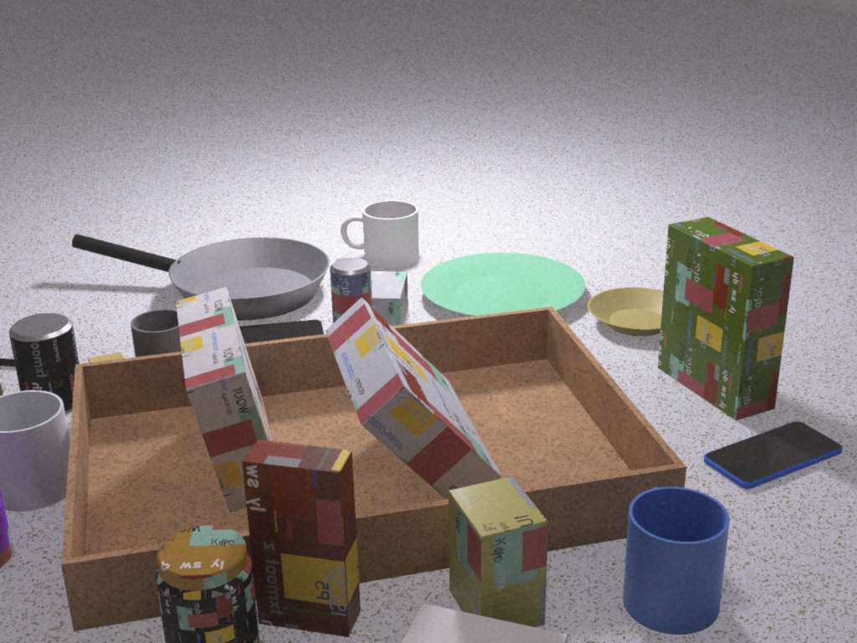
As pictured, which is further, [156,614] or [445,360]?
[445,360]

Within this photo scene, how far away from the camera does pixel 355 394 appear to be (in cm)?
117.5

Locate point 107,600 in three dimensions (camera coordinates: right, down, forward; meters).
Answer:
(-0.292, 0.254, 1.042)

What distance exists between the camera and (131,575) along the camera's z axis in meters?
1.037

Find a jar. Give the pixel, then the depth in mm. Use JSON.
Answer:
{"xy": [207, 588], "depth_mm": 922}

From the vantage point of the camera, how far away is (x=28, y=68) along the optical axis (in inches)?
124.45

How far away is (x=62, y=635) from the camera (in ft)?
3.420

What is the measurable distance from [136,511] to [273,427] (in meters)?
0.211

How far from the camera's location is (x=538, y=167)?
2.269 metres

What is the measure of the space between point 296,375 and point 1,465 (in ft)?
1.237

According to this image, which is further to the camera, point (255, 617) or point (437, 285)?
point (437, 285)

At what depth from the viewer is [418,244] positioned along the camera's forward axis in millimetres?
1832

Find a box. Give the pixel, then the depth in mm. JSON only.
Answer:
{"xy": [498, 552], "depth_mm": 988}

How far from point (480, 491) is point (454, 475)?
144 millimetres

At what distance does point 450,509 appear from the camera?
1.042 meters

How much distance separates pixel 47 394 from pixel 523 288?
0.741 meters

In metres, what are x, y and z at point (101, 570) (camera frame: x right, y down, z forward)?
(-0.293, 0.223, 1.027)

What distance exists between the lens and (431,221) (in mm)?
2004

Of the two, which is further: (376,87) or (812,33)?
(812,33)
